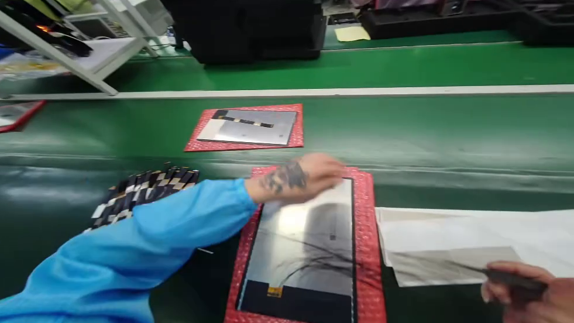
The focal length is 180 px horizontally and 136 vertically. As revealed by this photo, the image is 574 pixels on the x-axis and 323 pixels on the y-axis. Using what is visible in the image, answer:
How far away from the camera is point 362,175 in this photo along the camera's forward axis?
1.057 ft

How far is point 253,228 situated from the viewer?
1.001ft

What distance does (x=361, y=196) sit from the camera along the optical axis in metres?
0.303

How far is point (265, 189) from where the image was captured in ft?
0.754

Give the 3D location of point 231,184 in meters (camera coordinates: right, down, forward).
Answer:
(-0.069, 0.038, 0.236)

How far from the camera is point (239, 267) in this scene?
0.918 feet

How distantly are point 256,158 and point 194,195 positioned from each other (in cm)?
21.0

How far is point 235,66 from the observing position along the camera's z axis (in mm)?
704

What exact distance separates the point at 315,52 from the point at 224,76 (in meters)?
0.378

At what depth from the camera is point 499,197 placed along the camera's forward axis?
0.315 metres

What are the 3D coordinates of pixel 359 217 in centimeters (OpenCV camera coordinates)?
(11.3, 11.4, 28.7)

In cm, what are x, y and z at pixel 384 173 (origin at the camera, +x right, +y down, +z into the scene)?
(18.7, 3.1, 34.4)

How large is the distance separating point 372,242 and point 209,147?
0.416m

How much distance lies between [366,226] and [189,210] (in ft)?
0.805

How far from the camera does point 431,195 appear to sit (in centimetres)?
33.0

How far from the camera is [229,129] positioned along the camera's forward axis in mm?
479
